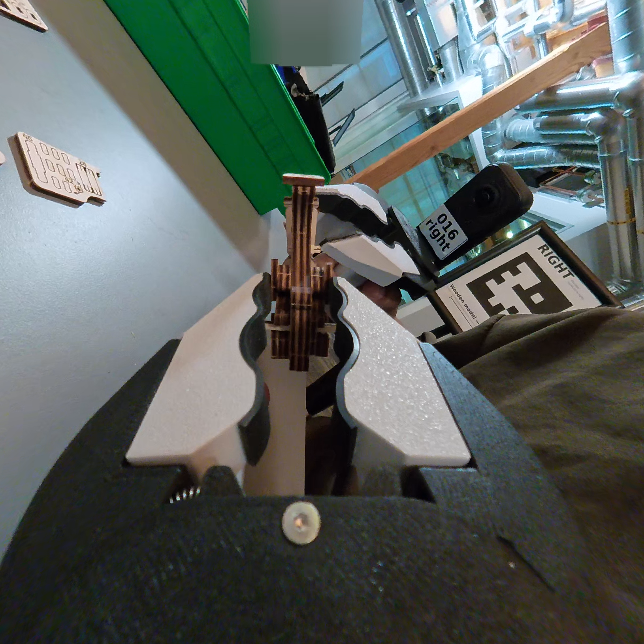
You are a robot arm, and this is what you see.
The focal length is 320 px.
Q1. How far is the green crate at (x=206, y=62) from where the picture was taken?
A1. ~293 millimetres.

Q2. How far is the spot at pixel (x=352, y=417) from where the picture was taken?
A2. ~73 millimetres.

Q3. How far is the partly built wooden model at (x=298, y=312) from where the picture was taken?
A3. ~140 millimetres.

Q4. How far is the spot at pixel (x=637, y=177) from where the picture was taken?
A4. ~2122 millimetres.

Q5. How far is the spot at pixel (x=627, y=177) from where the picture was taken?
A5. ~2233 millimetres.

